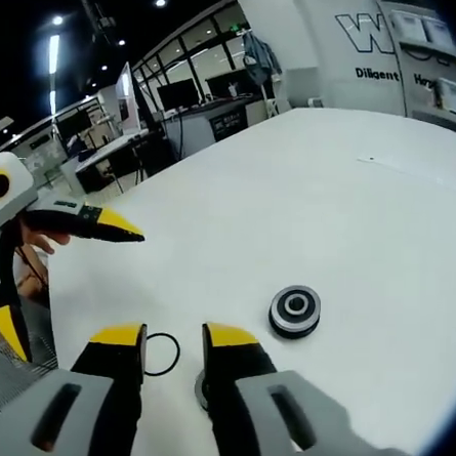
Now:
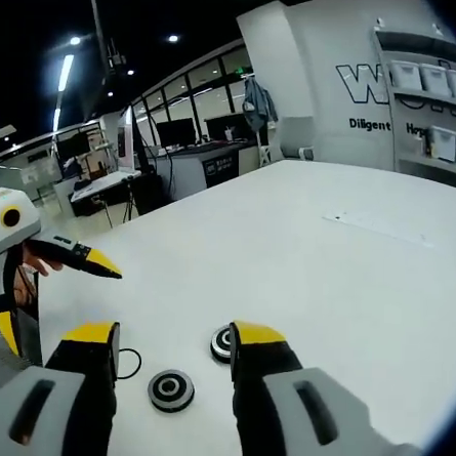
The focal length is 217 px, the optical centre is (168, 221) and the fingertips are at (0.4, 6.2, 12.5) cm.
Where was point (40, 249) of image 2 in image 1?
[40, 221]
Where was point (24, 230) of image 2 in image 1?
[16, 199]
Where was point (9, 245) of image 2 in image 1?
[2, 222]
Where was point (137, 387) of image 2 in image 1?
[176, 385]
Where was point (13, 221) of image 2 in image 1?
[2, 191]
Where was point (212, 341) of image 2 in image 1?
[272, 311]
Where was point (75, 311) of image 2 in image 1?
[92, 287]
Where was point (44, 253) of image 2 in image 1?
[46, 225]
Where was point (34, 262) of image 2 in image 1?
[36, 240]
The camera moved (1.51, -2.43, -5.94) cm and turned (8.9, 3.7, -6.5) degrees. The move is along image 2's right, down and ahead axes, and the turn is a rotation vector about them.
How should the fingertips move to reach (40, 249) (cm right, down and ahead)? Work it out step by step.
Same point in image 1: (40, 221)
Lens distortion: too large to triangulate
Depth ≈ 24.4 cm
Right of the camera ≈ -16.5 cm
Down from the camera ≈ 3.6 cm
Offset = (right, down, depth) - fingertips = (-16.5, 3.6, 24.4) - (0.4, 6.2, 12.5) = (-16.9, -2.6, 11.9) cm
Between the fingers? no
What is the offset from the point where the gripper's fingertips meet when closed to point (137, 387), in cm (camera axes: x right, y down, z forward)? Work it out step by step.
Same point in image 1: (176, 385)
Lens distortion: too large to triangulate
Depth ≈ 17.2 cm
Right of the camera ≈ -3.1 cm
Down from the camera ≈ 17.0 cm
Offset = (right, down, depth) - fingertips = (-3.1, 17.0, 17.2) - (0.4, 6.2, 12.5) = (-3.5, 10.8, 4.7) cm
Between the fingers? no
